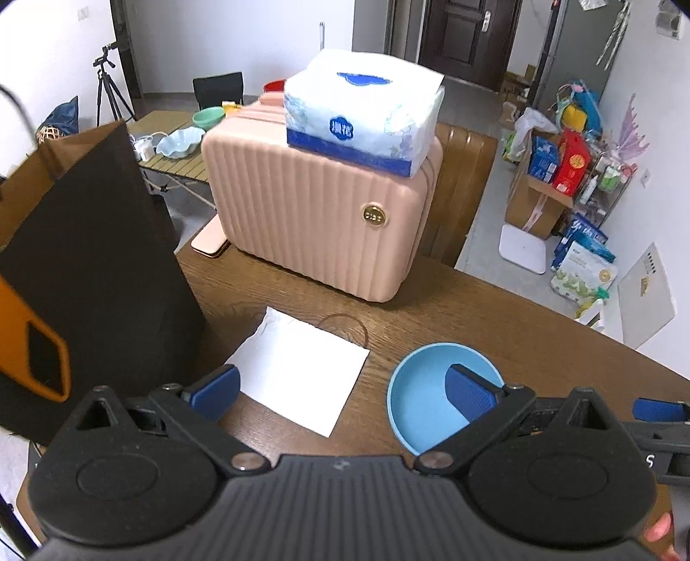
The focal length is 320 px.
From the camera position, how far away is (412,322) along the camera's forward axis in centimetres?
48.4

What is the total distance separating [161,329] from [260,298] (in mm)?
188

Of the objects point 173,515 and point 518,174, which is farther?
point 518,174

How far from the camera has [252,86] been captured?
8.389 feet

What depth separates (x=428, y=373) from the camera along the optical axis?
0.40m

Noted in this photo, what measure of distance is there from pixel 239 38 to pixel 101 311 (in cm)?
305.6

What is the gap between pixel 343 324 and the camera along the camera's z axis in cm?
47.8

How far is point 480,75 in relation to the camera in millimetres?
3324

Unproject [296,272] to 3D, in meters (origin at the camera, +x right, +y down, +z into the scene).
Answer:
(-0.078, -0.024, 0.532)

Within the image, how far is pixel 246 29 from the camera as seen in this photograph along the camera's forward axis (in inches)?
81.19

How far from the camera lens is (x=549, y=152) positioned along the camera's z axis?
142.0 centimetres

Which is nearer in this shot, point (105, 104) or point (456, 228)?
point (456, 228)

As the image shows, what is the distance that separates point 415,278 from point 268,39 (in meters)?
2.73

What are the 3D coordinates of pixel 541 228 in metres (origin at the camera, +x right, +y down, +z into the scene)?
(1.211, -0.358, 1.683)

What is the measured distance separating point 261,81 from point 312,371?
9.776ft

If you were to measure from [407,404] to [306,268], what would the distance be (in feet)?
0.81

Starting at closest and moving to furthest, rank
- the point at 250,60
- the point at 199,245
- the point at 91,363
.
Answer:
the point at 91,363, the point at 199,245, the point at 250,60

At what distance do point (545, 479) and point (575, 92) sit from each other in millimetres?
2651

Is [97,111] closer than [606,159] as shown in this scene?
No

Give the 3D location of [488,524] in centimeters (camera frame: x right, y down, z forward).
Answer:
(2.5, 4.0, 3.9)

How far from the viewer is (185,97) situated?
9.486 feet

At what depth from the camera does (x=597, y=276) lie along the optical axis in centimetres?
126.2

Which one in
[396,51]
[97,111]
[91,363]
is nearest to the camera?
[91,363]
